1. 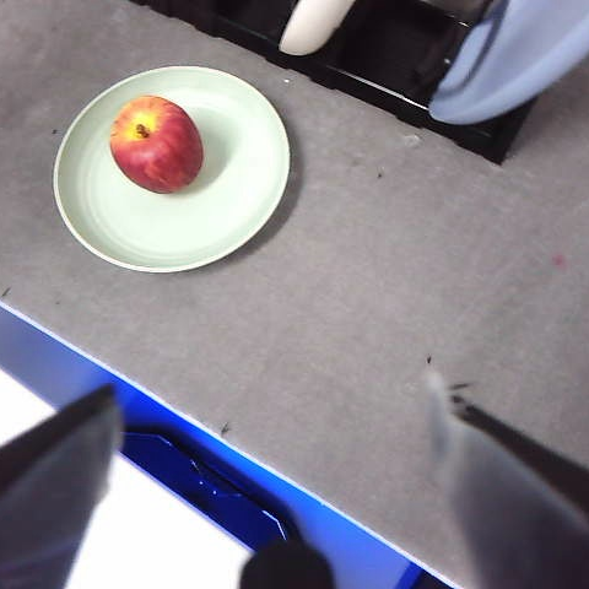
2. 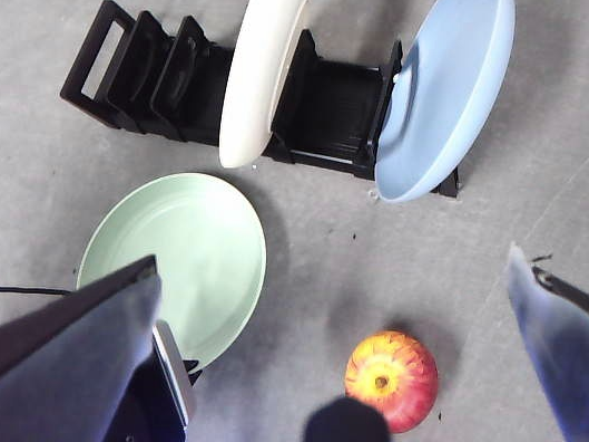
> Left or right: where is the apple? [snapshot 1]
left
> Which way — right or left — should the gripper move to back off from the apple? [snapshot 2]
left
